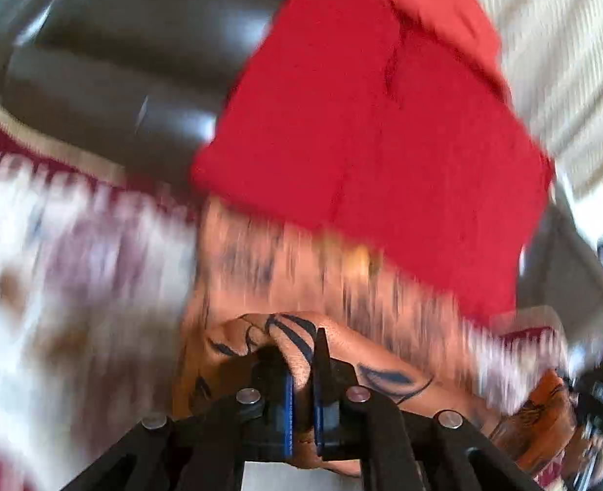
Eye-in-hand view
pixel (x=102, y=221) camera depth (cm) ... 29
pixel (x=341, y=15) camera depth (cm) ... 44
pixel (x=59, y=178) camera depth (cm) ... 29
